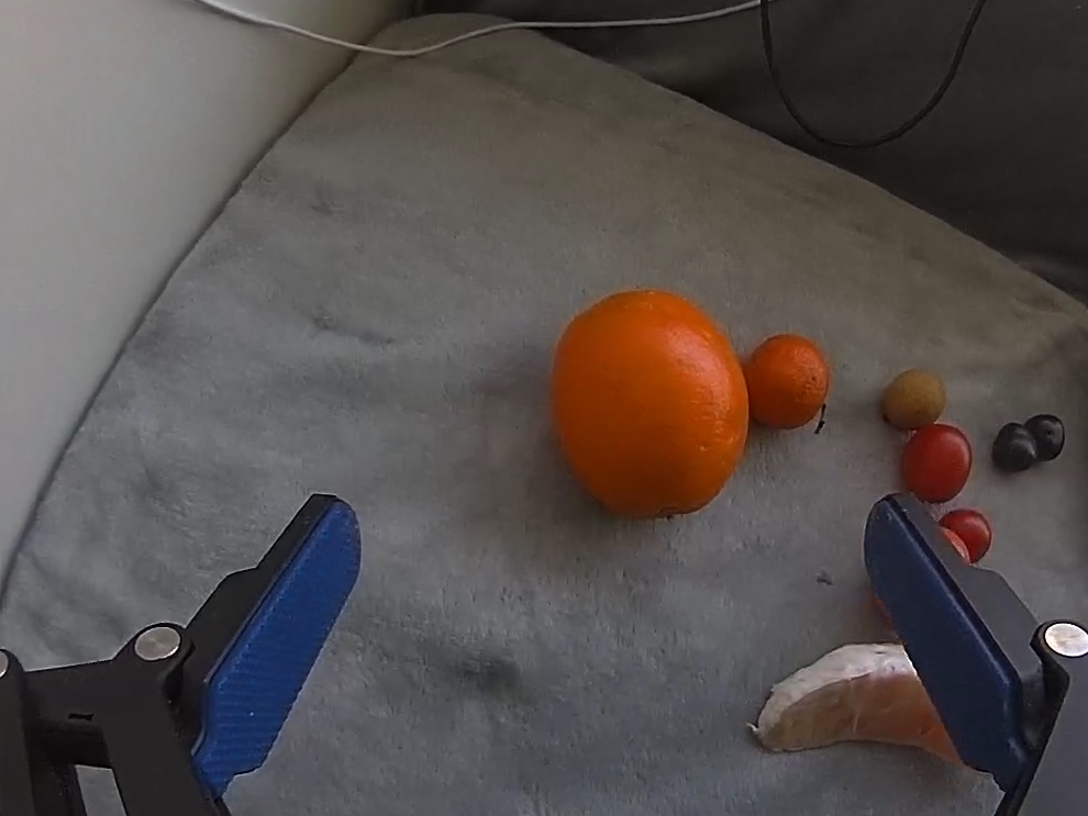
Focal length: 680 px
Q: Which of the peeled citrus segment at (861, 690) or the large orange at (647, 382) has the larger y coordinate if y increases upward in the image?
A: the large orange
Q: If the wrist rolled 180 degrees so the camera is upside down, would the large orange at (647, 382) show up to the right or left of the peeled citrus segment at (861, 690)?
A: right
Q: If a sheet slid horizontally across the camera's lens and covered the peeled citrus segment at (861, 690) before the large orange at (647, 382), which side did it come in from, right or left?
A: right
